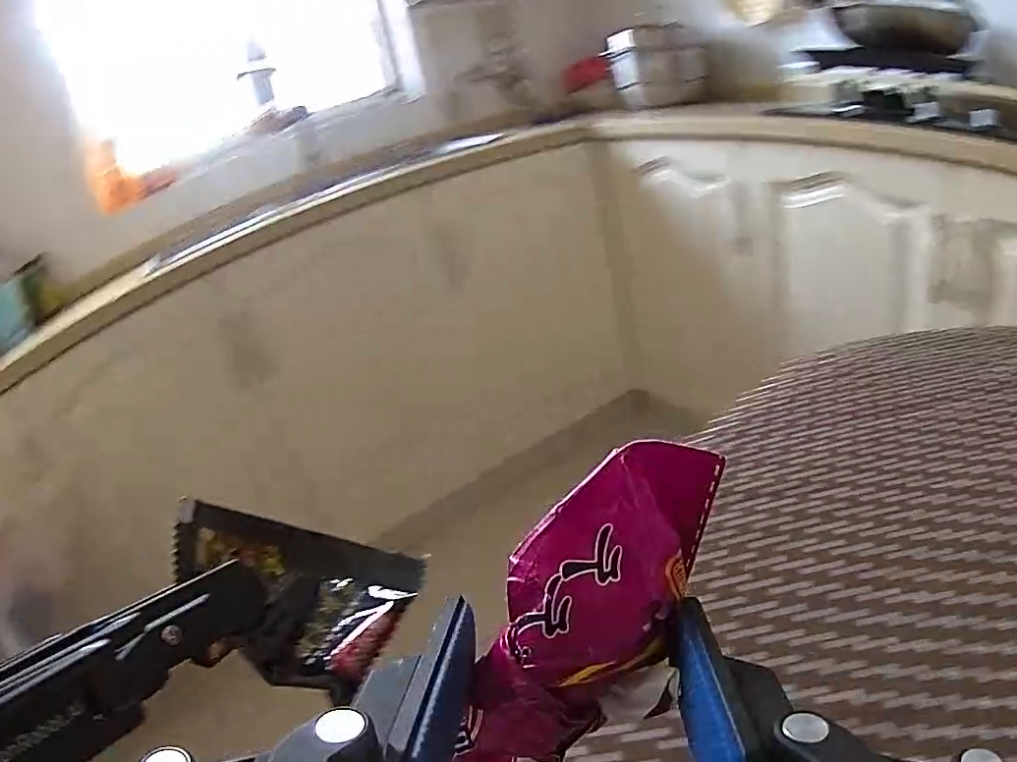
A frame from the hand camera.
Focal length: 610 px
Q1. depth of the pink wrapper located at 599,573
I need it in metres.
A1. The pink wrapper located at 599,573 sits about 0.111 m away.

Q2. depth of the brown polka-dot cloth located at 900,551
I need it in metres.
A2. The brown polka-dot cloth located at 900,551 sits about 0.219 m away.

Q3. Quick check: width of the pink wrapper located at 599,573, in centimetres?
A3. Around 3.1 cm, I'd say.

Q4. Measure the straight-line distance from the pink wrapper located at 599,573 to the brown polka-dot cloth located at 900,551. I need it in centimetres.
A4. Best guess: 16.9 cm.

